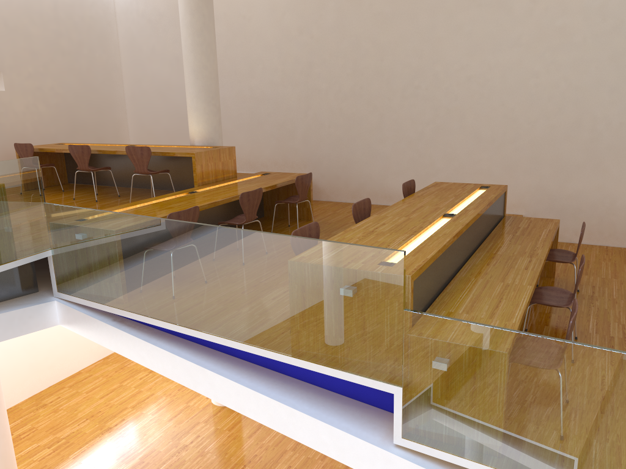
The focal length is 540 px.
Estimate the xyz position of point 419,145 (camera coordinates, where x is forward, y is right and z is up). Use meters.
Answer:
(7.40, 1.45, 1.21)

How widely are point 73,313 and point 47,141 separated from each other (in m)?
4.98

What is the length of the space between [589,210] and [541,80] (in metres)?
1.69

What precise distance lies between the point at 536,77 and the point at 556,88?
268 millimetres

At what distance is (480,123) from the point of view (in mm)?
6949

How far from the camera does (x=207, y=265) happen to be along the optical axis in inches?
140

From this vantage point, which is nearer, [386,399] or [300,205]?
[386,399]

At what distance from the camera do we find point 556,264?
5.94 metres

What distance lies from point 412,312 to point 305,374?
1.12 metres

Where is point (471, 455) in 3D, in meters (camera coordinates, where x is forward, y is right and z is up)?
(2.82, 0.82, -1.15)

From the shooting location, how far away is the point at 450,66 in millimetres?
6965

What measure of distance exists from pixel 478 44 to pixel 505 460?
5.45 metres

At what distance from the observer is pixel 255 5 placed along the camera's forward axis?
8.07 metres

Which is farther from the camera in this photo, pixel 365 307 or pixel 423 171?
pixel 423 171

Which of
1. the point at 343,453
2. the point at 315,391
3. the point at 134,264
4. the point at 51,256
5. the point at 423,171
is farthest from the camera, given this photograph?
the point at 423,171

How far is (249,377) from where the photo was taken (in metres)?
3.65

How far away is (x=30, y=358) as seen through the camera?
28.0ft

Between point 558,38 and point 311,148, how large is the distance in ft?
11.7

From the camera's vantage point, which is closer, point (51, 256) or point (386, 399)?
point (386, 399)

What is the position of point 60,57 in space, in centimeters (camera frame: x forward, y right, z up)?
(851, -396, 278)

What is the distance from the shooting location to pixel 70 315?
450 cm

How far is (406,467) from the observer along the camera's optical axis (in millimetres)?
2984

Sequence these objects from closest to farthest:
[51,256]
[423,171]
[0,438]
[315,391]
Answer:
[315,391] → [51,256] → [0,438] → [423,171]
